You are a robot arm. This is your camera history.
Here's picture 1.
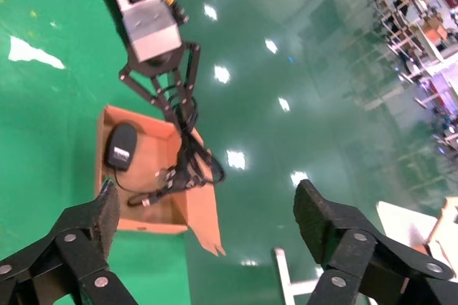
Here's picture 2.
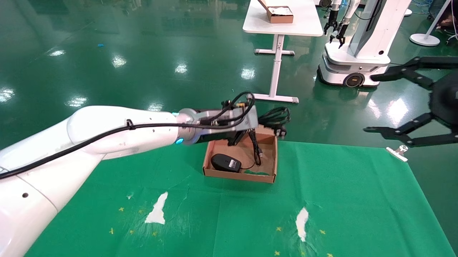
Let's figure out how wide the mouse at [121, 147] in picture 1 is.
6.0 centimetres
